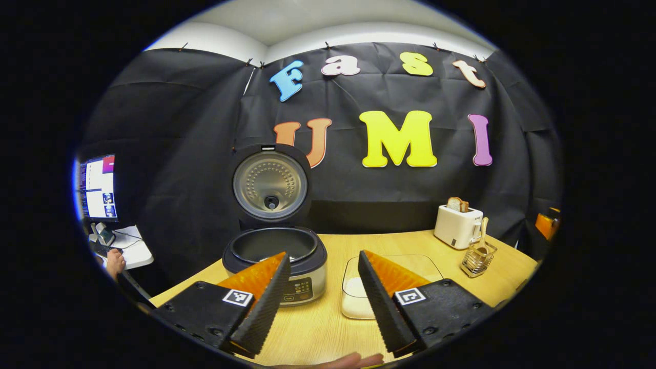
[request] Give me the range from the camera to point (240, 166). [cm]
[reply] Roughly 35.1 cm from the viewpoint.
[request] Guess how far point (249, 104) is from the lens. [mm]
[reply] The camera is 815 mm from point (249, 104).
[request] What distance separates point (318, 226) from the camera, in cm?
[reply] Around 74.1 cm.
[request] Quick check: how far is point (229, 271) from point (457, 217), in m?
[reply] My estimate is 0.650 m.
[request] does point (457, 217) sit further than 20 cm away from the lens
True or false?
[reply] true
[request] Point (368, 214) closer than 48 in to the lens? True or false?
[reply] true
